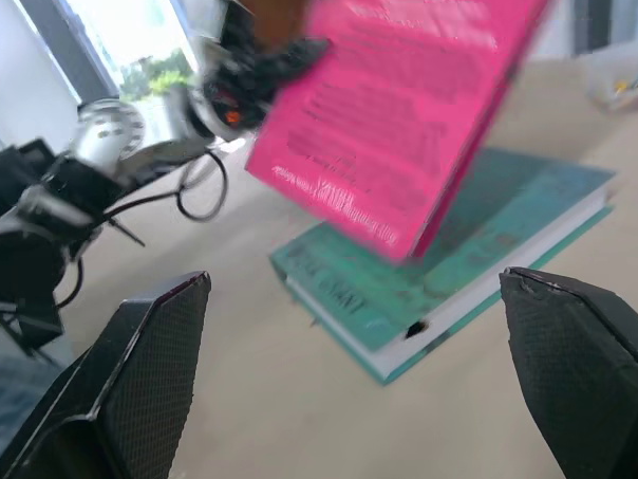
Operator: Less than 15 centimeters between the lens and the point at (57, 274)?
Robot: no
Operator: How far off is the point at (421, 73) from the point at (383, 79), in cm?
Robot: 2.7 centimeters
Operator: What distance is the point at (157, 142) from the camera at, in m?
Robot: 0.371 meters
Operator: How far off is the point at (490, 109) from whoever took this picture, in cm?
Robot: 23.9 centimeters
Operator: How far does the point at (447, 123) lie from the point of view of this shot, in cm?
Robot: 24.9 centimeters
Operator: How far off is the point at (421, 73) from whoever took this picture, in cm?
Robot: 26.2 centimeters
